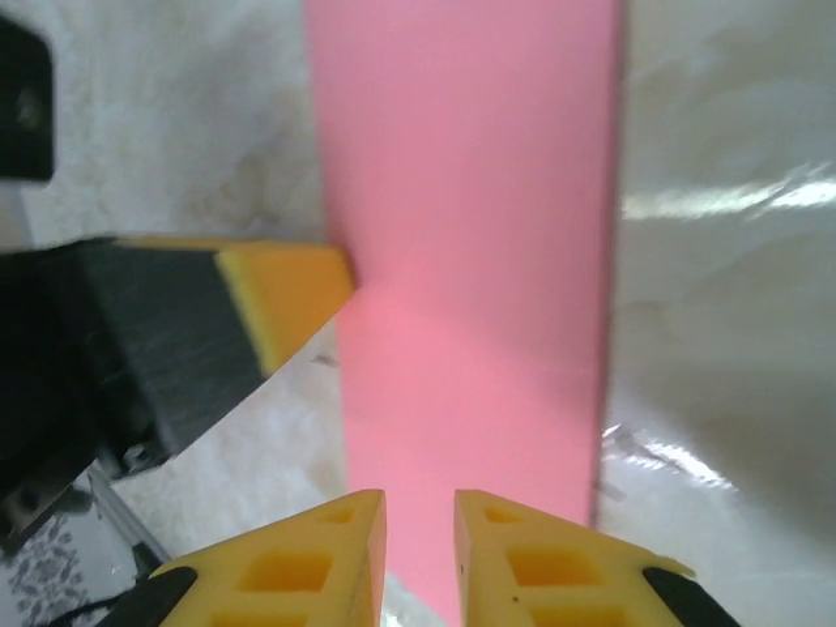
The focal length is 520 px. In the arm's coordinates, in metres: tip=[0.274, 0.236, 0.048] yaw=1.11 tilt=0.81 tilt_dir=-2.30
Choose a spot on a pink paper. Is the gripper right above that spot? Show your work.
Pink paper: pixel (465, 110)
Spot straight below the gripper: (543, 438)
Offset right in the picture ~ -0.023 m
Offset up in the picture ~ 0.074 m
Picture right, in the arm's axes = (cos(yaw), sin(yaw)) = (cos(1.11), sin(1.11)) = (0.445, 0.896)
Picture up, in the arm's axes = (-sin(yaw), cos(yaw)) = (-0.896, 0.445)
Move = offset right * picture right + offset up * picture up = -0.023 * (0.445, 0.896) + 0.074 * (-0.896, 0.445) = (-0.077, 0.012) m
New position = tip + move = (0.274, 0.236) + (-0.077, 0.012) = (0.197, 0.248) m
Length of the move = sqrt((-0.077)**2 + 0.012**2) = 0.078 m
Lined up (within 0.02 m)? 0.078 >= 0.02, so no
